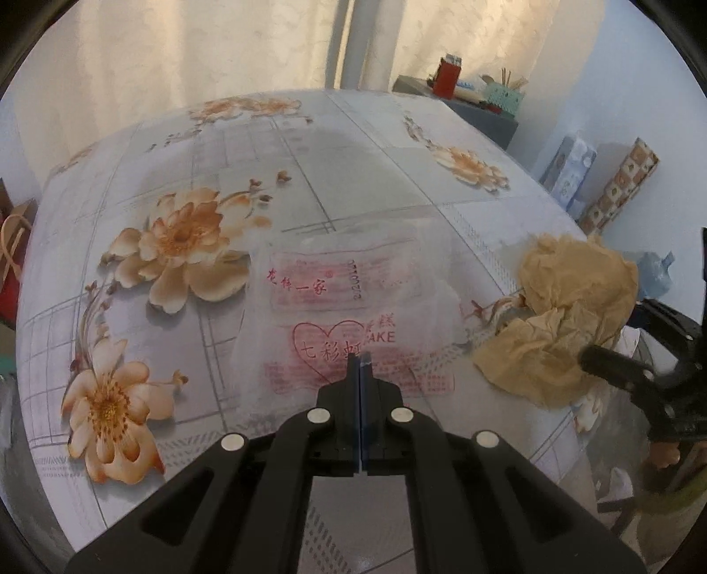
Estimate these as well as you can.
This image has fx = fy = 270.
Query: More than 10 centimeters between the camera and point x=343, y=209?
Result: yep
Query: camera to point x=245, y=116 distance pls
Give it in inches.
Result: 10.4 inches
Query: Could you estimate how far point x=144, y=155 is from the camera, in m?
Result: 0.204 meters
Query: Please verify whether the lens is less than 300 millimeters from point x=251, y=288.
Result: yep
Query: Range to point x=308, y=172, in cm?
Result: 20.9 centimeters
